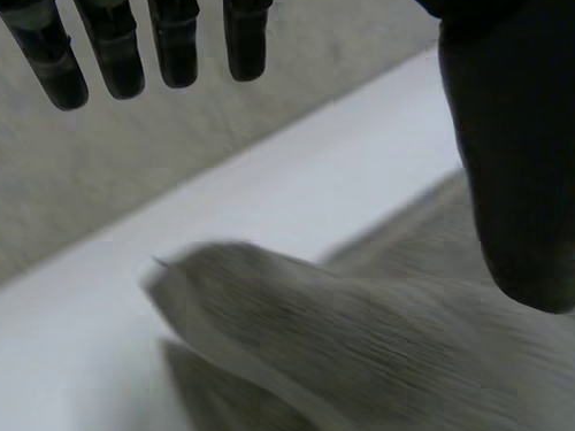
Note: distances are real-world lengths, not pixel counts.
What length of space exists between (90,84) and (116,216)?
16.7 centimetres

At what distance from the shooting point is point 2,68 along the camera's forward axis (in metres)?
0.484

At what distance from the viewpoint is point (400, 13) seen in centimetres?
79.3

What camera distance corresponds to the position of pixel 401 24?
0.800 metres

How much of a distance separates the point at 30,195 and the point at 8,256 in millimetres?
78

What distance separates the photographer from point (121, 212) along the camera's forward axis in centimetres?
58.3

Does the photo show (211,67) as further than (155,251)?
Yes

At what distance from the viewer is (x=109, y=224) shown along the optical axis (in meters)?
0.576

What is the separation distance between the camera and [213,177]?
60.3cm

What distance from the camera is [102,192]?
0.566 m

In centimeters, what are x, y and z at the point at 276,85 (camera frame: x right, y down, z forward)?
(-1.7, -19.5, 68.2)

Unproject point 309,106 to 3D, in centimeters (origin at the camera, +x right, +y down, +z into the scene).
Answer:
(3.4, -17.2, 72.1)

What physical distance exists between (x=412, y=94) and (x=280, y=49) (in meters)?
0.203

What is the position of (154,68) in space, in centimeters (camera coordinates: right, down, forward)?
(-17.1, -19.0, 57.6)

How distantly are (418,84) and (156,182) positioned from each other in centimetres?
40.3

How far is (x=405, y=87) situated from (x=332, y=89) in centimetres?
11.7

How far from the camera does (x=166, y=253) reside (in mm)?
432

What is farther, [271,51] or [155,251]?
[271,51]

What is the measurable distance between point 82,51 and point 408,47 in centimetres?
55.3

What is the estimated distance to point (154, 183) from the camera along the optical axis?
0.603 m
